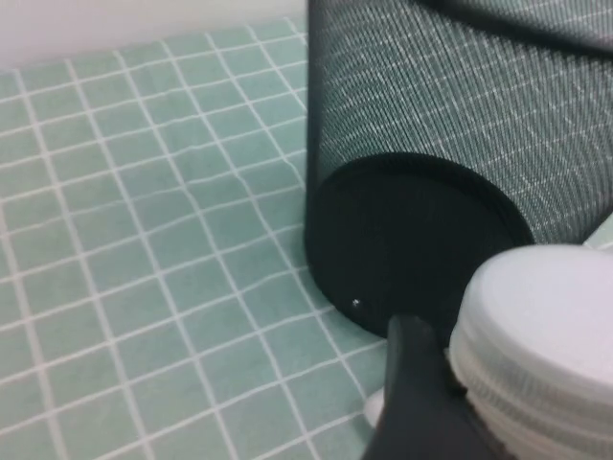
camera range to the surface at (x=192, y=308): 40.6 cm
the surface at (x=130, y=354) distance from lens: 38.4 cm
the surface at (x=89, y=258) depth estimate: 42.3 cm
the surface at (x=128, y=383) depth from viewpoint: 37.2 cm
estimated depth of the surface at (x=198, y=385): 37.4 cm
